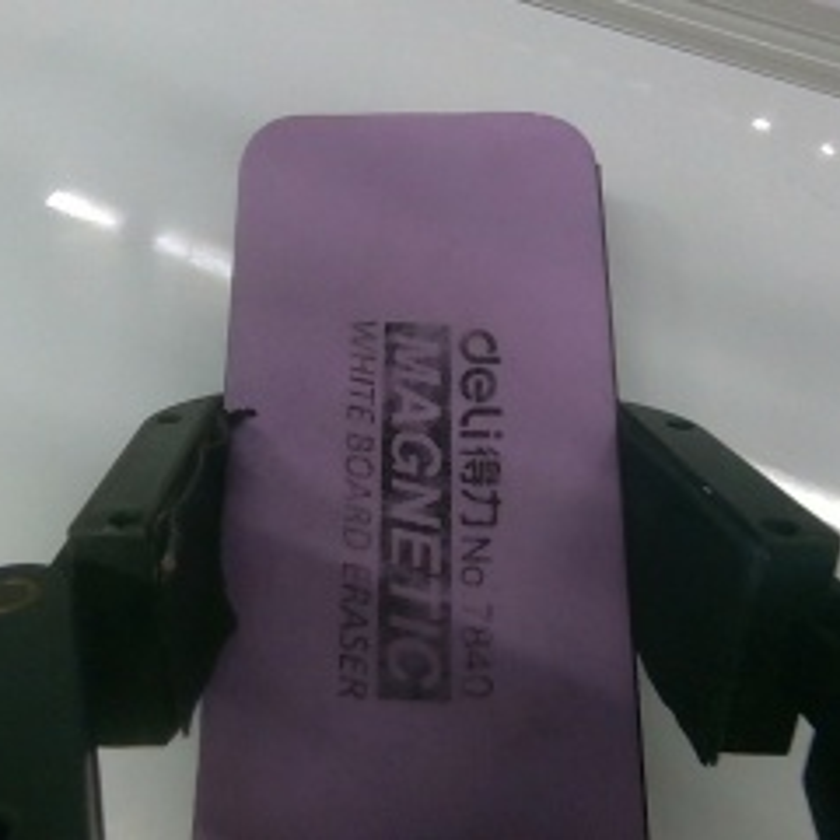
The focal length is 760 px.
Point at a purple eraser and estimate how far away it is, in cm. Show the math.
Position in the image: (418, 715)
Edge pixels: (229, 477), (617, 477)
Apparent span = 617 - 229 = 388 px
Real span ≈ 4.3 cm
Distance from the camera = focal length × real span / apparent span = 760 × 4.3 / 388 = 8.4 cm
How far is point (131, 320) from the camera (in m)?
0.131
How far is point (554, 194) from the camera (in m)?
0.089
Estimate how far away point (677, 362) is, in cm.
12.6
